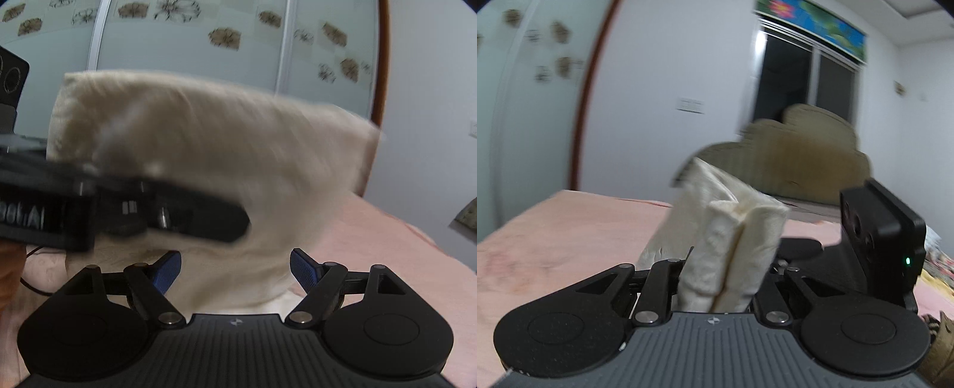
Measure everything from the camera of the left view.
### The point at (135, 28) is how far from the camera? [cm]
59.5 cm

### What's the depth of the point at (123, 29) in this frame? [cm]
57.5 cm

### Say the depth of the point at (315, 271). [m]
0.101 m

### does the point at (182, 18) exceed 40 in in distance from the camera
No

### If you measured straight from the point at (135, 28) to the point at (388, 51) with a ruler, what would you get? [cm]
158.6 cm

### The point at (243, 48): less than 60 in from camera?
Yes

